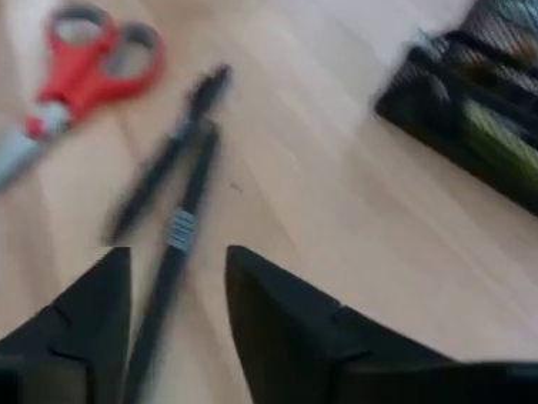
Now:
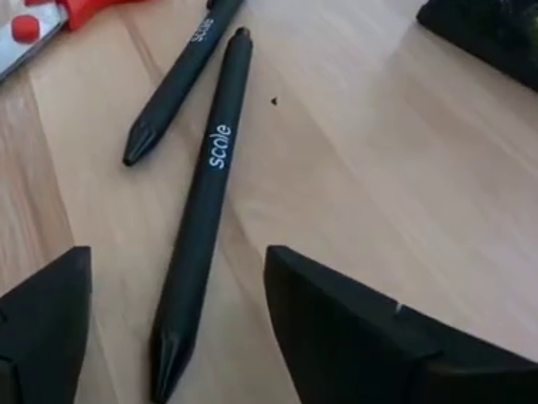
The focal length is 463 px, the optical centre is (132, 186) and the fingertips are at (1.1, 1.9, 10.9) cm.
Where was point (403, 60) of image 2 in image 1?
[354, 146]
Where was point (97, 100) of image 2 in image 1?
[90, 186]
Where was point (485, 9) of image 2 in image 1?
[428, 106]
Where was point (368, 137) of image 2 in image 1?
[313, 217]
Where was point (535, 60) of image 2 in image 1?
[473, 149]
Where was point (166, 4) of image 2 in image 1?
[153, 99]
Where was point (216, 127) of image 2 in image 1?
[182, 212]
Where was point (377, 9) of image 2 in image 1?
[338, 97]
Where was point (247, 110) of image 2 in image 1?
[212, 194]
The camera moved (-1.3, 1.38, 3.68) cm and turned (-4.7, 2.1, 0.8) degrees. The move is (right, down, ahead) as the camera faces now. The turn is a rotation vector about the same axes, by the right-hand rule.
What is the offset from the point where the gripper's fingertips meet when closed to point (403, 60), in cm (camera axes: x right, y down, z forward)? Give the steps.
Same point in image 1: (354, 146)
Lens distortion: small
Without the rotation = (354, 146) rotated by (4.7, -2.1, -0.8) degrees = (335, 105)
Disparity in x = 335 - 403 = -68 px
Pixels from centre = 335 - 132 = 203 px
Depth = (focal length * move right - pixels from centre * move ahead) / disparity = (463 * (-1.3) - 203 * 3.68) / (-68) = (-601.9 - 747.04) / (-68) = -1348.94 / (-68) = 19.8 cm
Right of the camera ≈ 11.7 cm
Down from the camera ≈ -5.5 cm
From the fingertips = (right, down, depth) - fingertips = (11.7, -5.5, 19.8) - (1.1, 1.9, 10.9) = (10.6, -7.4, 8.9) cm
Would the fingertips close on that exact spot? no
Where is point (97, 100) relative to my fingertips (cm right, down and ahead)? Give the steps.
Same point in image 1: (90, 186)
Lens distortion: small
Without the rotation = (90, 186) rotated by (4.7, -2.1, -0.8) degrees = (72, 149)
Disparity in y = 149 - 100 = 49 px
Pixels from centre = 149 - 186 = -37 px
Depth = (focal length * move down - pixels from centre * move ahead) / disparity = (463 * 1.38 - (-37) * 3.68) / 49 = (638.94 - (-136.16)) / 49 = 775.1 / 49 = 15.8 cm
Right of the camera = (x - centre x) * depth / focal length = (97 - 132) * 15.8 / 463 = -1.2 cm
Down from the camera = (y - centre y) * depth / focal length = (100 - 186) * 15.8 / 463 = -2.9 cm
From the fingertips = (right, down, depth) - fingertips = (-1.2, -2.9, 15.8) - (1.1, 1.9, 10.9) = (-2.3, -4.8, 4.9) cm
Would the fingertips close on that exact spot? no
